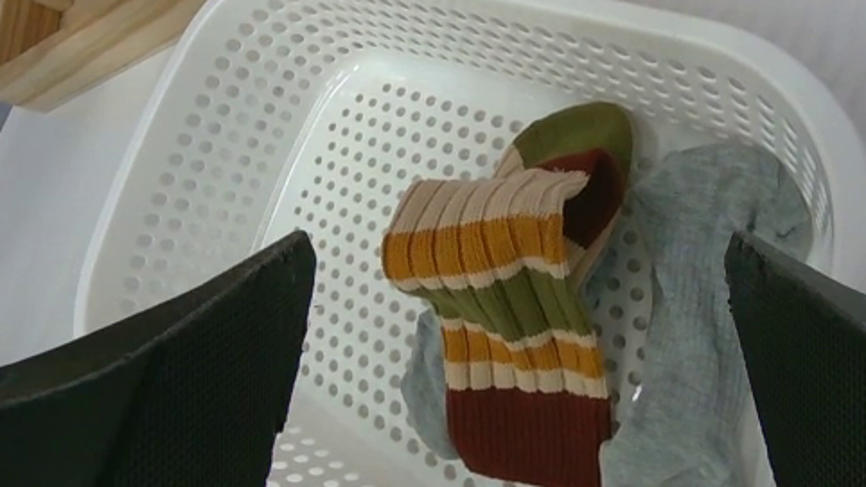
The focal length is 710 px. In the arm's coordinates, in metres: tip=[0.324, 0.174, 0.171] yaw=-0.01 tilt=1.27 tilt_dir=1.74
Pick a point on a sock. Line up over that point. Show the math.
Sock: at (671, 473)
Where the gripper would land: (699, 317)
Offset right in the image ≈ -0.013 m
Offset up in the image ≈ -0.053 m
Image right, in the arm's axes = (cos(yaw), sin(yaw)) = (cos(-0.01), sin(-0.01)) = (1.000, -0.010)
Image up, in the arm's axes = (-sin(yaw), cos(yaw)) = (0.010, 1.000)
Move = offset right × image right + offset up × image up = -0.013 × (1.000, -0.010) + (-0.053) × (0.010, 1.000) = (-0.014, -0.053) m
Goal = tip + move = (0.324, 0.174) + (-0.014, -0.053) = (0.310, 0.121) m
Length of the move = √((-0.014)² + (-0.053)²) = 0.055 m
Lined up already (within 0.02 m)? 0.055 ≥ 0.02, so no
